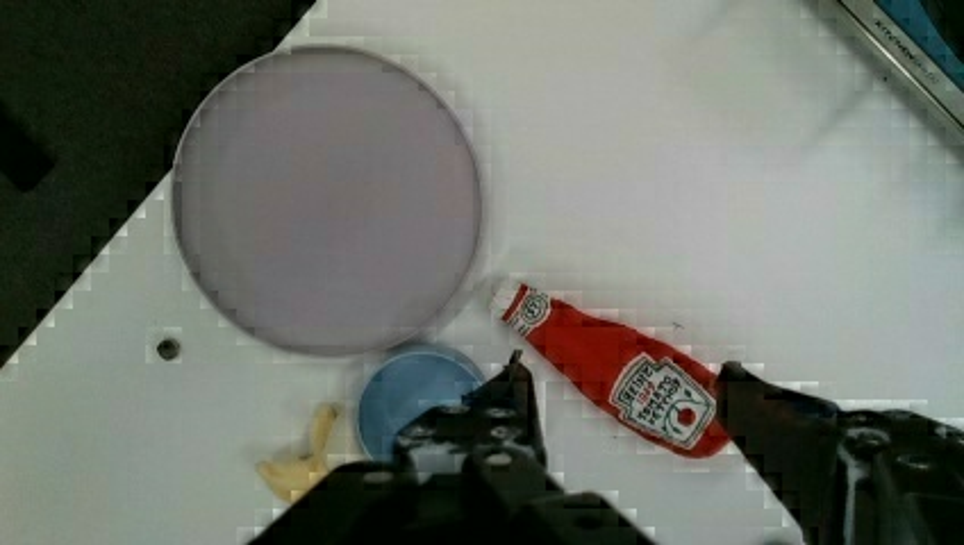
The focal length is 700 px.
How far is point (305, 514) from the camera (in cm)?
9.3
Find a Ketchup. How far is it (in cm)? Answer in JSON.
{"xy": [619, 373], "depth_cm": 54.7}
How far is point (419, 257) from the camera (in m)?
0.537
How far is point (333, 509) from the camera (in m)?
0.094
